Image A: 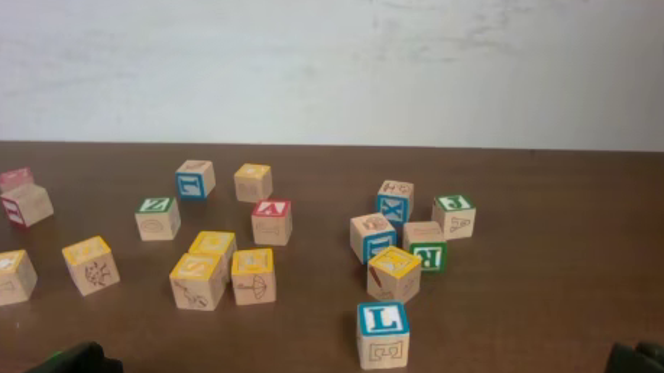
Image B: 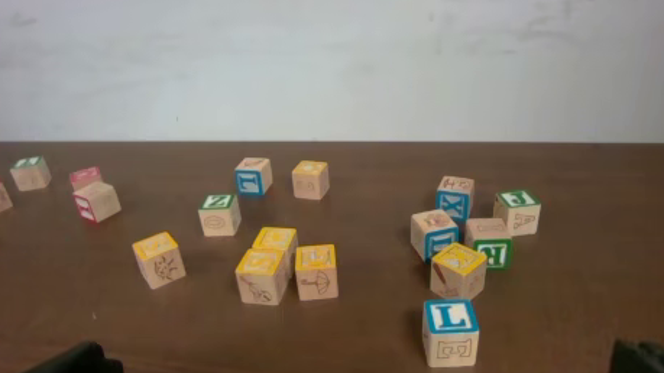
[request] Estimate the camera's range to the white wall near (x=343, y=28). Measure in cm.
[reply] About 57.7 centimetres
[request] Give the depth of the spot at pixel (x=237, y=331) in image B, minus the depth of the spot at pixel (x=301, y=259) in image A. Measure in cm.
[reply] -7.3 centimetres
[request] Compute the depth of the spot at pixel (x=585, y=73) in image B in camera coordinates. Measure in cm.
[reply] About 55.4 centimetres
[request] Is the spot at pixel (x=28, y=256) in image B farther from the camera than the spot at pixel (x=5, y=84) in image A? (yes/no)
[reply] No
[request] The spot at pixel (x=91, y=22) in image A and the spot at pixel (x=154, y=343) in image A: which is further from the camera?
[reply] The spot at pixel (x=91, y=22) in image A
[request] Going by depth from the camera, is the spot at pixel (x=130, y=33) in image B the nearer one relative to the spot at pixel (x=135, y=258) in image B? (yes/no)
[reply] No
